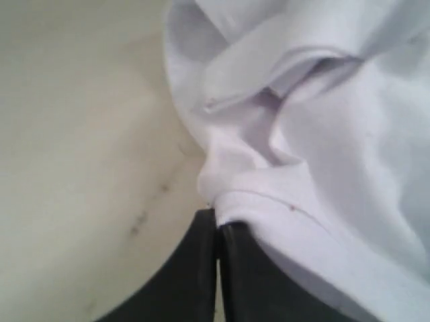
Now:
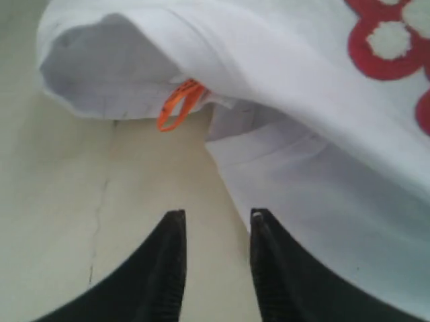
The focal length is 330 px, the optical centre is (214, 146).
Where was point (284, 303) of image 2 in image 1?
on the gripper
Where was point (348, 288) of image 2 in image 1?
on the gripper
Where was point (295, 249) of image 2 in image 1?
on the gripper
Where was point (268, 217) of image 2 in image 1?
on the gripper
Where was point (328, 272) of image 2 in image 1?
on the gripper
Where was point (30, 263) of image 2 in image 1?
out of view
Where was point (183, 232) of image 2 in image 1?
on the gripper
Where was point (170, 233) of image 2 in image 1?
on the gripper
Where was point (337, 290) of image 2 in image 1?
on the gripper
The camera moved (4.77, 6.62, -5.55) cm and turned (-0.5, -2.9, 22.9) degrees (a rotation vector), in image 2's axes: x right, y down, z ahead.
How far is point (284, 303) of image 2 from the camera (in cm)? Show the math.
Same point in image 1: it moves with the camera, so can't triangulate
Depth: about 7.2 cm
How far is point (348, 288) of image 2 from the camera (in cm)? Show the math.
Same point in image 1: it moves with the camera, so can't triangulate
Depth: about 6.9 cm
